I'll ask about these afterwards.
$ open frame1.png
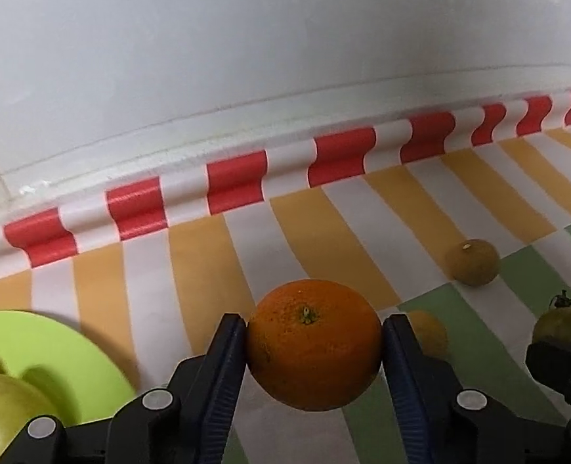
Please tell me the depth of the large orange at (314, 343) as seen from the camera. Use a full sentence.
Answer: Along the camera's viewing axis, the large orange at (314, 343) is 105 mm out.
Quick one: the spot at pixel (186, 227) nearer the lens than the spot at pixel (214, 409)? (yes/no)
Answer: No.
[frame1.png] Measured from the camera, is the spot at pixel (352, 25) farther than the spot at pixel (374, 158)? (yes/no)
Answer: No.
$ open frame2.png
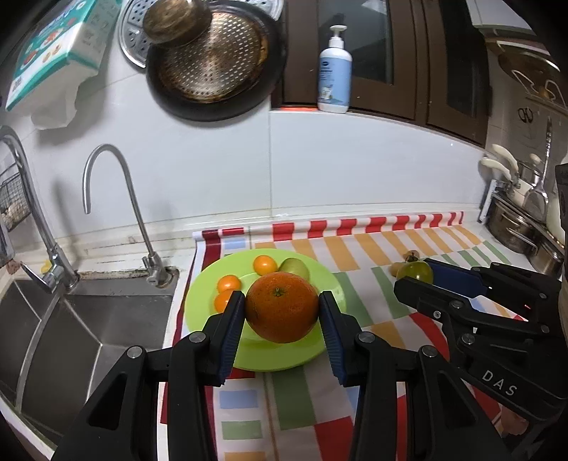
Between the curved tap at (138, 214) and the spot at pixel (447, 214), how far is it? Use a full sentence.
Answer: Between the spot at pixel (447, 214) and the curved tap at (138, 214), the distance is 707 mm.
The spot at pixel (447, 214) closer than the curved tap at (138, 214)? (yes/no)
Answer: No.
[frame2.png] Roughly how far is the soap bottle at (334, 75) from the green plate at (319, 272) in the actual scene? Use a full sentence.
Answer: The estimated distance from the green plate at (319, 272) to the soap bottle at (334, 75) is 347 mm.
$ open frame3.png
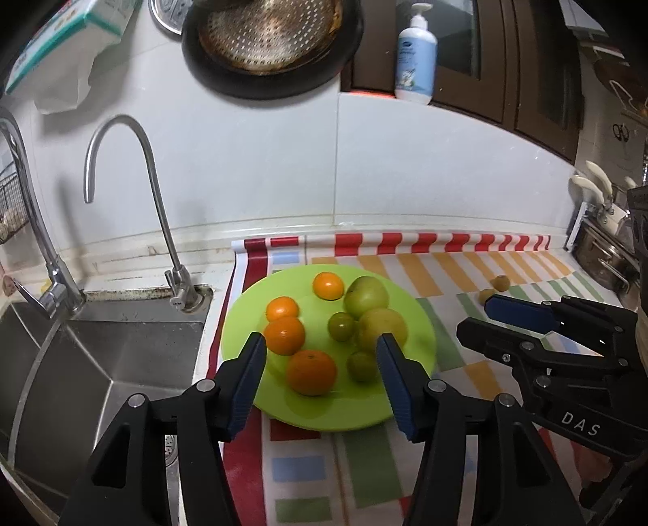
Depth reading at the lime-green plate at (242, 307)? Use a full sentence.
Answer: The lime-green plate at (242, 307) is at a depth of 265 mm.
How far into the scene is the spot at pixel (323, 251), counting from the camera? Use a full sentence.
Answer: The scene depth at the spot at pixel (323, 251) is 386 mm.
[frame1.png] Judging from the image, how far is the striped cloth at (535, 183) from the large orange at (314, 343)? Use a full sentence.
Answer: The actual distance between the striped cloth at (535, 183) and the large orange at (314, 343) is close to 264 mm.
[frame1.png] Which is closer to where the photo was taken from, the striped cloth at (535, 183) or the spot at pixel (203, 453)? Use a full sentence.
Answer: Of the spot at pixel (203, 453) and the striped cloth at (535, 183), the one nearer the lens is the spot at pixel (203, 453).
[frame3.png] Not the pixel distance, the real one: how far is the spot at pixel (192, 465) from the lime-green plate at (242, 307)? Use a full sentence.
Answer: A straight line from the spot at pixel (192, 465) to the lime-green plate at (242, 307) would be 230 mm long.
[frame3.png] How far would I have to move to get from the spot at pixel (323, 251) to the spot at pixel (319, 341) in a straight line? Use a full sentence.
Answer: The spot at pixel (319, 341) lies at a distance from the spot at pixel (323, 251) of about 172 mm.
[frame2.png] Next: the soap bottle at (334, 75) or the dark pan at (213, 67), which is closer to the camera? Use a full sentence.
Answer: Of the soap bottle at (334, 75) and the dark pan at (213, 67), nearest the camera position is the dark pan.
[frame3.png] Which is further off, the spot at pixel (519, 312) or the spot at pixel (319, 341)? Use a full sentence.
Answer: Seen from the camera, of the spot at pixel (519, 312) and the spot at pixel (319, 341) the further one is the spot at pixel (319, 341).
